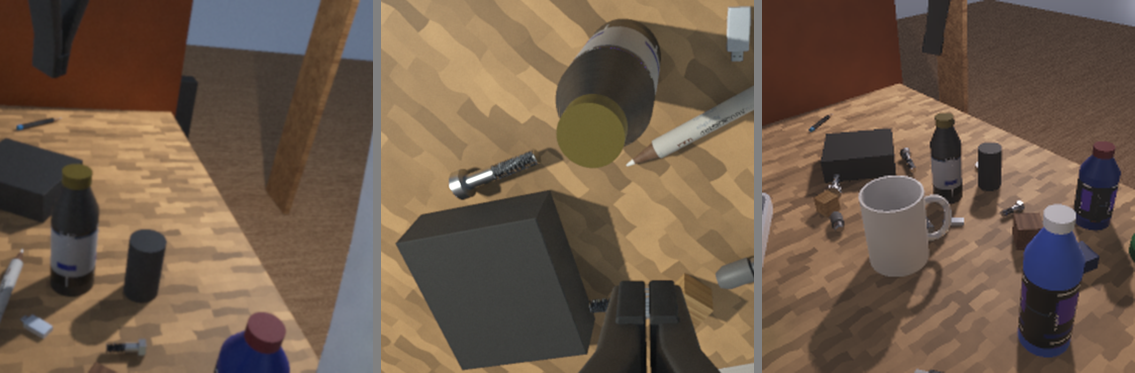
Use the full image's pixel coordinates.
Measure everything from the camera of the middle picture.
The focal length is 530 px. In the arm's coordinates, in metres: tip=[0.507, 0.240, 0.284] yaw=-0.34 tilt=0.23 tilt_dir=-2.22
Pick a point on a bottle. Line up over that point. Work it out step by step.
Bottle: pixel (607, 93)
Where the gripper would land: (669, 71)
Gap right in the image: about -0.025 m
Gap up in the image: about 0.023 m (as if seen from straight overhead; perspective puts the point's pixel below the landing spot)
Image right, in the arm's axes = (cos(yaw), sin(yaw)) = (cos(-0.34), sin(-0.34)) = (0.943, -0.333)
Image up, in the arm's axes = (-sin(yaw), cos(yaw)) = (0.333, 0.943)
Move = gap right * image right + gap up * image up = -0.025 * (0.943, -0.333) + 0.023 * (0.333, 0.943) = (-0.016, 0.030) m
Goal = tip + move = (0.507, 0.240) + (-0.016, 0.030) = (0.491, 0.270) m
Distance to move = sqrt((-0.016)^2 + 0.030^2) = 0.034 m
Already lined up (within 0.02 m)? 0.034 >= 0.02, so no
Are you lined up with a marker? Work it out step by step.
Marker: pixel (710, 121)
Where the gripper would land: (669, 71)
Gap right in the image: about 0.028 m
Gap up in the image: about -0.031 m
Image right, in the arm's axes = (cos(yaw), sin(yaw)) = (cos(-0.34), sin(-0.34)) = (0.943, -0.333)
Image up, in the arm's axes = (-sin(yaw), cos(yaw)) = (0.333, 0.943)
Move = gap right * image right + gap up * image up = 0.028 * (0.943, -0.333) + (-0.031) * (0.333, 0.943) = (0.016, -0.039) m
Goal = tip + move = (0.507, 0.240) + (0.016, -0.039) = (0.523, 0.201) m
Distance to move = sqrt(0.016^2 + (-0.039)^2) = 0.042 m
Lined up (within 0.02 m)? 0.042 >= 0.02, so no
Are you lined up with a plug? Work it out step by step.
Plug: pixel (738, 31)
Where the gripper would land: (669, 71)
Gap right in the image: about 0.043 m
Gap up in the image: about 0.027 m
Image right, in the arm's axes = (cos(yaw), sin(yaw)) = (cos(-0.34), sin(-0.34)) = (0.943, -0.333)
Image up, in the arm's axes = (-sin(yaw), cos(yaw)) = (0.333, 0.943)
Move = gap right * image right + gap up * image up = 0.043 * (0.943, -0.333) + 0.027 * (0.333, 0.943) = (0.050, 0.011) m
Goal = tip + move = (0.507, 0.240) + (0.050, 0.011) = (0.557, 0.251) m
Distance to move = sqrt(0.050^2 + 0.011^2) = 0.051 m
Lined up (within 0.02 m)? 0.051 >= 0.02, so no
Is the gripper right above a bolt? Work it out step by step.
Bolt: pixel (489, 174)
Where the gripper would land: (669, 71)
Gap right in the image: about -0.132 m
Gap up in the image: about -0.071 m
Image right, in the arm's axes = (cos(yaw), sin(yaw)) = (cos(-0.34), sin(-0.34)) = (0.943, -0.333)
Image up, in the arm's axes = (-sin(yaw), cos(yaw)) = (0.333, 0.943)
Move = gap right * image right + gap up * image up = -0.132 * (0.943, -0.333) + (-0.071) * (0.333, 0.943) = (-0.148, -0.023) m
Goal = tip + move = (0.507, 0.240) + (-0.148, -0.023) = (0.359, 0.217) m
Distance to move = sqrt((-0.148)^2 + (-0.023)^2) = 0.150 m
Lined up (within 0.02 m)? 0.150 >= 0.02, so no
